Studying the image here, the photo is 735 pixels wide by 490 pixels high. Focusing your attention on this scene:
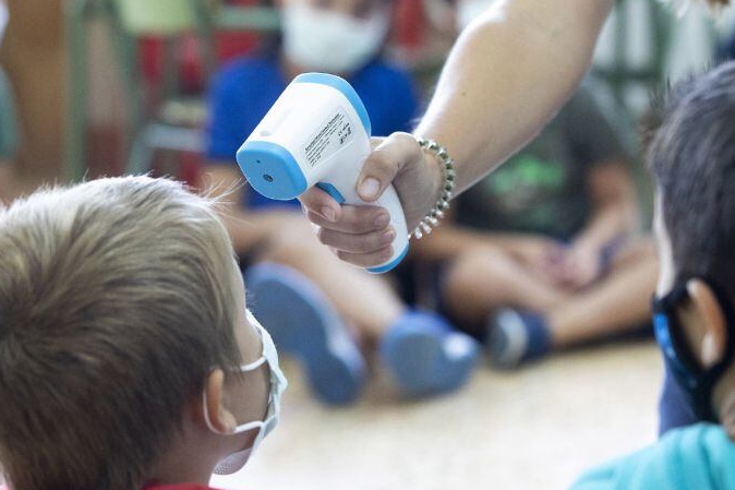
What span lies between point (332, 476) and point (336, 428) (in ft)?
0.73

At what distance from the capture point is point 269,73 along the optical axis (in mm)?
3042

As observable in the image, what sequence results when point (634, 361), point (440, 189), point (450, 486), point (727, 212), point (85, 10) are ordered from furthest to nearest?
point (85, 10) → point (634, 361) → point (450, 486) → point (440, 189) → point (727, 212)

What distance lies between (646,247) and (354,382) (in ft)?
2.44

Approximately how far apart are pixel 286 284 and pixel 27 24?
240 centimetres

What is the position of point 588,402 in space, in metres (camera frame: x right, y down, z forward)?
(0.39, 0.28, 2.62)

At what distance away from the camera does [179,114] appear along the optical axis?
3.78 metres

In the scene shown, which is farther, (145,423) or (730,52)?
(730,52)

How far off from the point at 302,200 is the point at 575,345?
1915 millimetres

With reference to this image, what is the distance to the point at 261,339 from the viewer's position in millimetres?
1070

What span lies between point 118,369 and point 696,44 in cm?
368

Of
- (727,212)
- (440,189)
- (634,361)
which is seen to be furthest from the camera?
(634,361)

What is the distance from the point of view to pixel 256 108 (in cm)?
301

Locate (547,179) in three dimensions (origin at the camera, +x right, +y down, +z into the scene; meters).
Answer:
(0.37, -0.14, 3.04)

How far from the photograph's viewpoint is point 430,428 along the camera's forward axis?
98.5 inches

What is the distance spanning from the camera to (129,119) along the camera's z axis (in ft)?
13.1

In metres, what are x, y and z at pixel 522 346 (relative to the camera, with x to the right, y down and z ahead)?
(0.29, 0.19, 2.78)

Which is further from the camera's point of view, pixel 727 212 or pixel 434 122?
pixel 434 122

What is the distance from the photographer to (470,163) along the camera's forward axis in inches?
47.8

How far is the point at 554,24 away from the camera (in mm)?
1284

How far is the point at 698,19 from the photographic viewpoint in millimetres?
4183

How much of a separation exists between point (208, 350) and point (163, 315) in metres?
0.05

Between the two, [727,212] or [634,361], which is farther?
[634,361]
